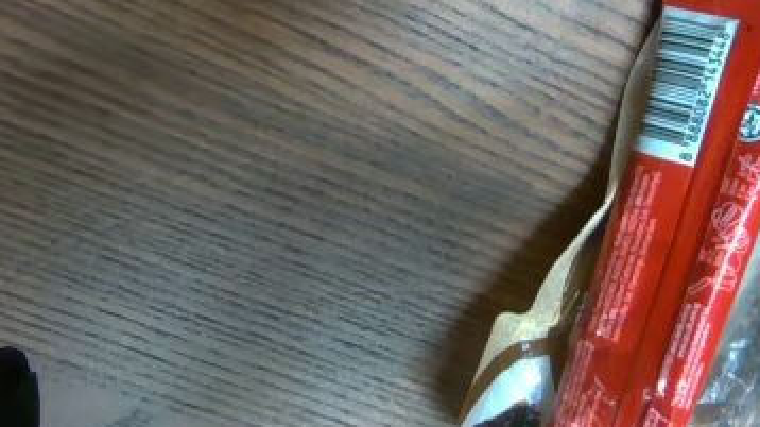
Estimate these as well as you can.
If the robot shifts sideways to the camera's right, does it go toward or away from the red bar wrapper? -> toward
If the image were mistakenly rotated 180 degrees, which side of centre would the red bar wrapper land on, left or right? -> left
